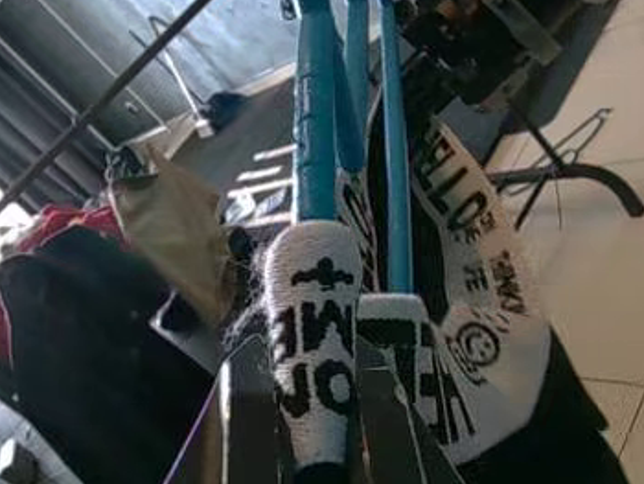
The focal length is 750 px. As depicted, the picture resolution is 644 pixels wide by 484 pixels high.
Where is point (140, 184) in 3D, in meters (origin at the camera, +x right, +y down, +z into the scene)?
(-0.267, -0.084, 1.071)

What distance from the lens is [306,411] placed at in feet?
0.251

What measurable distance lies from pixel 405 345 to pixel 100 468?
90.7 cm

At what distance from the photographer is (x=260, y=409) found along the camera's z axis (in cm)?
7.7

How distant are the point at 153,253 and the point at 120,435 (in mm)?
245

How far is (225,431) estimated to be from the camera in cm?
7.4

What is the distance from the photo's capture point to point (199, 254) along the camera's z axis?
1.057 m

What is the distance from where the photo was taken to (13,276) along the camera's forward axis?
0.948 meters

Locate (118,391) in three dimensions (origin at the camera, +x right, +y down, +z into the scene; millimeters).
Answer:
(-264, 193, 937)

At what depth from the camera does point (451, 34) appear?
31.4cm

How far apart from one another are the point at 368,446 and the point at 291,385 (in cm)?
1.0

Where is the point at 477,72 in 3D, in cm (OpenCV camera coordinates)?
(6.5, -7.1, 32.2)

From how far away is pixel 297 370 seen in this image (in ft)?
0.258

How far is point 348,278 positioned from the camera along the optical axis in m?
0.085

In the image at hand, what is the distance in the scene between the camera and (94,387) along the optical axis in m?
0.927

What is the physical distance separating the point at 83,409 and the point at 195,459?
3.000 feet
